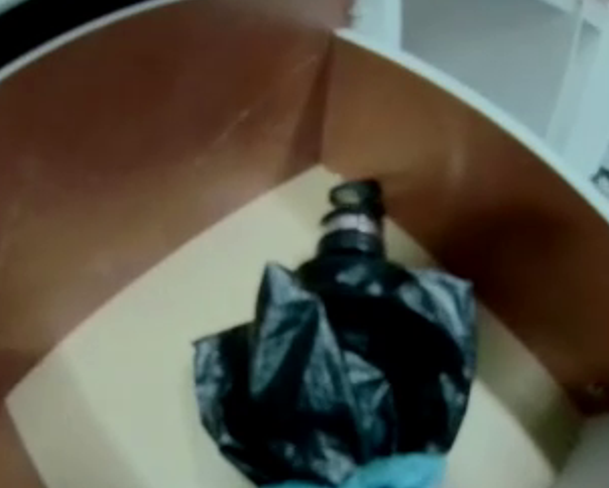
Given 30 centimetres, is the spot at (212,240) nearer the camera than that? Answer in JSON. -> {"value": true}
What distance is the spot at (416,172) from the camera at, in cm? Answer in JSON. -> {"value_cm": 17.9}
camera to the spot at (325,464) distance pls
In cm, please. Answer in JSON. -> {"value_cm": 7.2}
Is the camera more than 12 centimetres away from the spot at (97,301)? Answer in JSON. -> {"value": true}
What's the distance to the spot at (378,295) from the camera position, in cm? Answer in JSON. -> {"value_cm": 10.4}
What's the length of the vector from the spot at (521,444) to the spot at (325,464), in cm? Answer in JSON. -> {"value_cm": 14.5}
